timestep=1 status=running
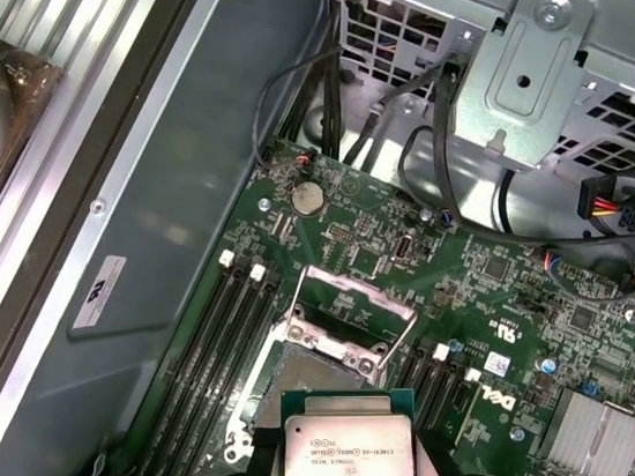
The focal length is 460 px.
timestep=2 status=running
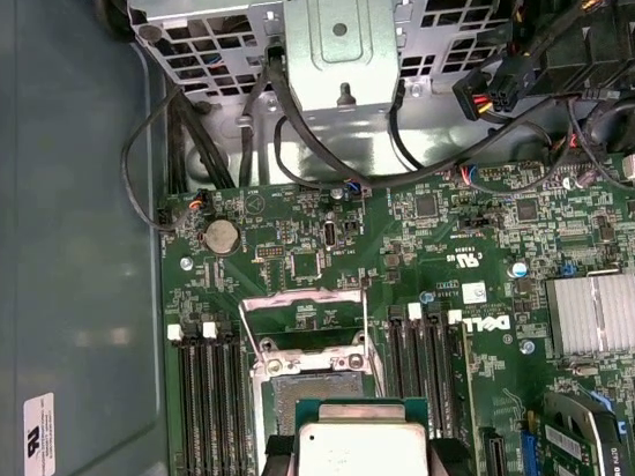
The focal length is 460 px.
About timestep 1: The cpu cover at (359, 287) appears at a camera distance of 10.8 inches.
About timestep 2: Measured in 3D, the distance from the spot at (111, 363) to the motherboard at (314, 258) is 4.8 inches.
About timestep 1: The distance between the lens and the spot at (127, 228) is 6.8 inches.
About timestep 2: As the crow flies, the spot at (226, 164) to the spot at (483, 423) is 8.7 inches.
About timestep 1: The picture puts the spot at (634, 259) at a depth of 10.7 inches.
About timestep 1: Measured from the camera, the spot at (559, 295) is 10.8 inches away.
